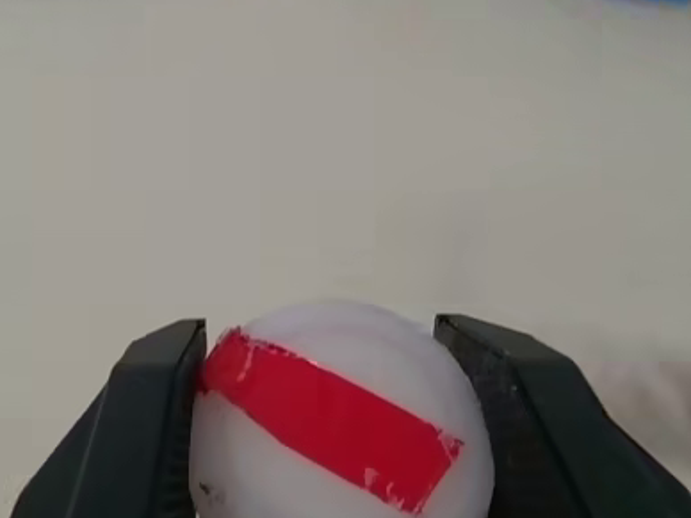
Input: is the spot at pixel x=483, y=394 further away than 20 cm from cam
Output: no
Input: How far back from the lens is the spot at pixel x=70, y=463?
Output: 6.4 cm
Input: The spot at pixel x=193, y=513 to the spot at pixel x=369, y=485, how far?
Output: 2.1 cm
